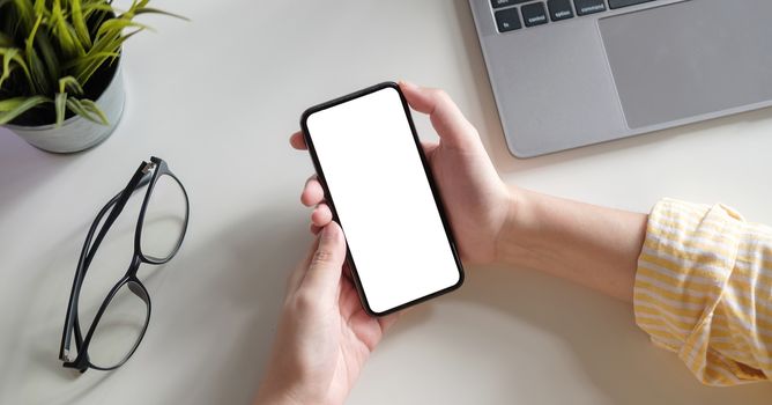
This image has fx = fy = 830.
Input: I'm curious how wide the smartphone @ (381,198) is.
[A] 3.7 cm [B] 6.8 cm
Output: B
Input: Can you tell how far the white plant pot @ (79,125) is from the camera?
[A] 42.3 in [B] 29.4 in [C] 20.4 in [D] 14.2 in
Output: C
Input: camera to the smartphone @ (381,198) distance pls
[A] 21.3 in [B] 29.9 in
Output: A
